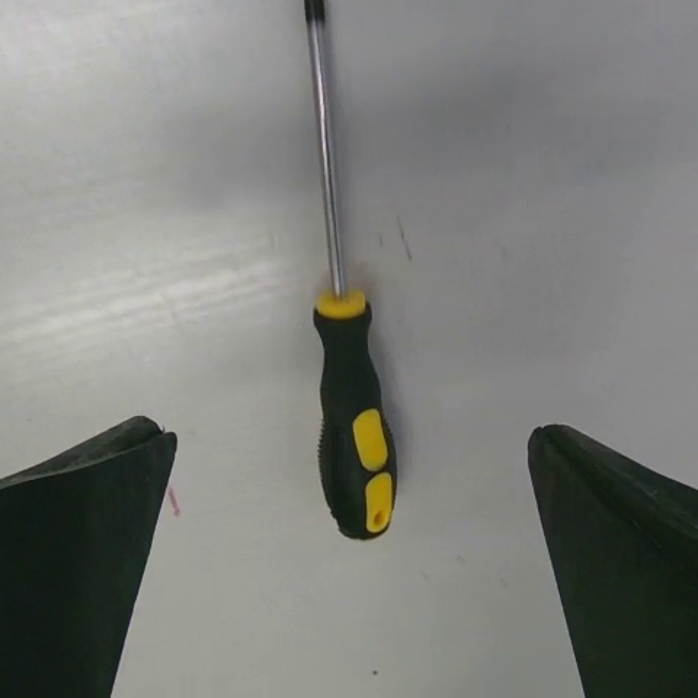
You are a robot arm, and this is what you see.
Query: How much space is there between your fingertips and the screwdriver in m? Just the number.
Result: 0.085
